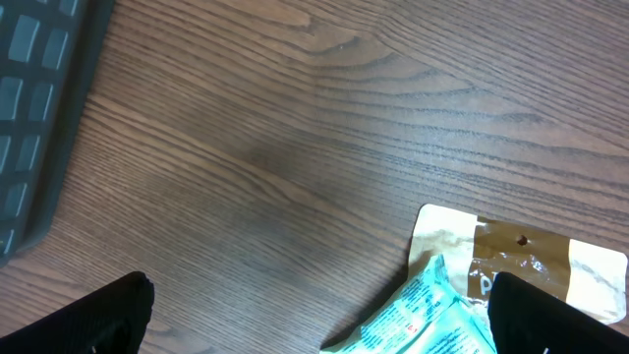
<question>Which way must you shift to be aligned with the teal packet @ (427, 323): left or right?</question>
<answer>Right.</answer>
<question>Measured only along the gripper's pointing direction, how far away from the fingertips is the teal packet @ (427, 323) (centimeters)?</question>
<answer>8.5 cm.</answer>
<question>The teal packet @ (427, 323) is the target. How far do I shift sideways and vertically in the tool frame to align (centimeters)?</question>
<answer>Right 7.9 cm / down 11.7 cm.</answer>
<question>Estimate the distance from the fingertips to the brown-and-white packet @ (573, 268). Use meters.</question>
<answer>0.243 m.</answer>
